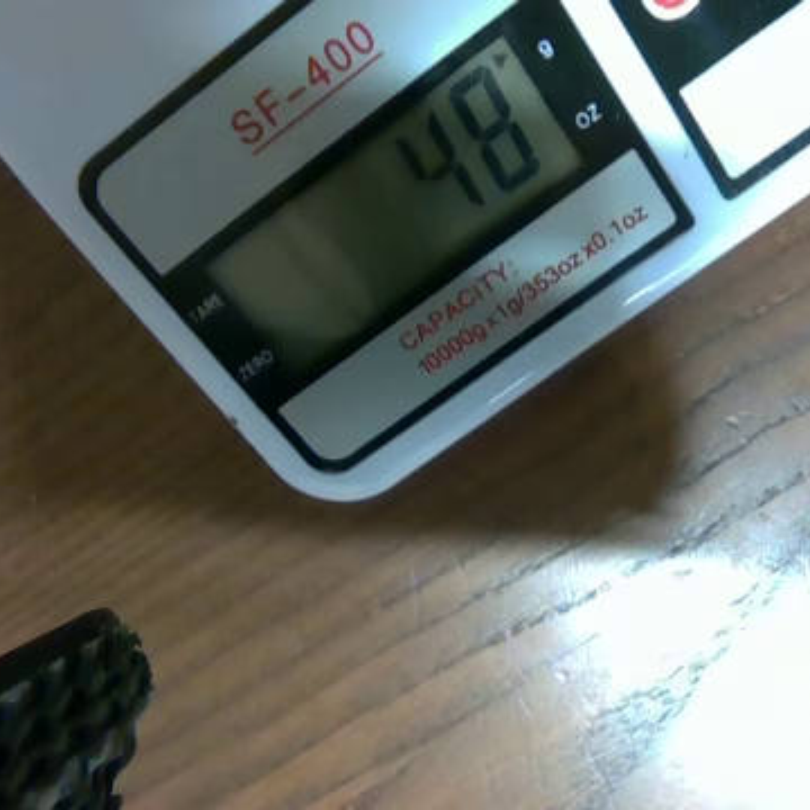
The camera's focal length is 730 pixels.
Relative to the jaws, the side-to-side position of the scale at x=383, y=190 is 14 mm to the left.
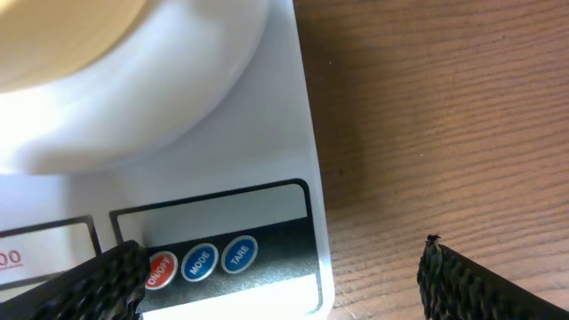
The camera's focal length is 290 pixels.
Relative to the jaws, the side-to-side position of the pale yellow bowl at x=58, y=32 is 53 mm to the left.
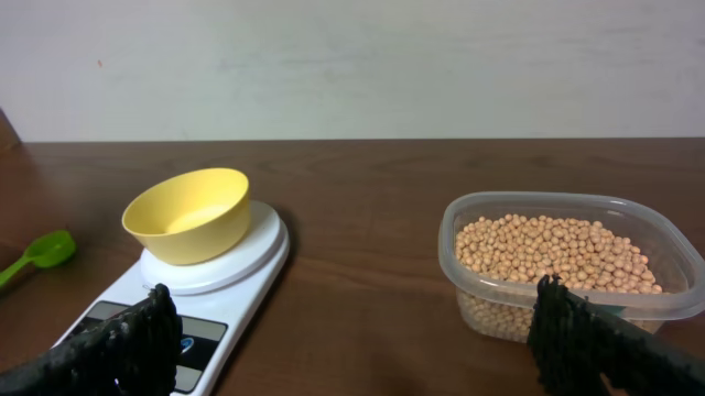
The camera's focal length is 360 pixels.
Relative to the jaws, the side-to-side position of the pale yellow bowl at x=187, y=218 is 174 mm to the left.
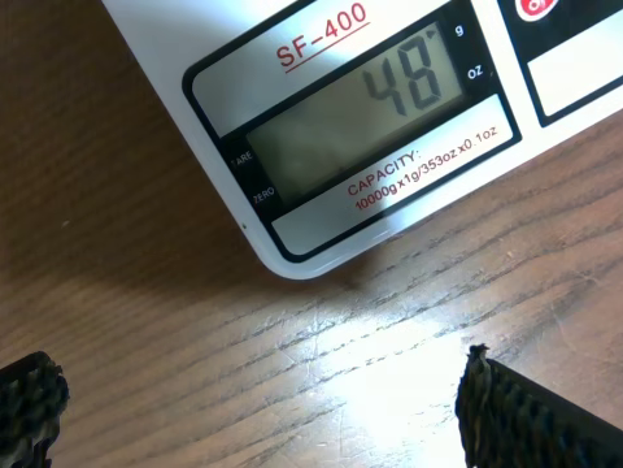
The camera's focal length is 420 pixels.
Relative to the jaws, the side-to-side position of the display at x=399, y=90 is 34 mm to the right.
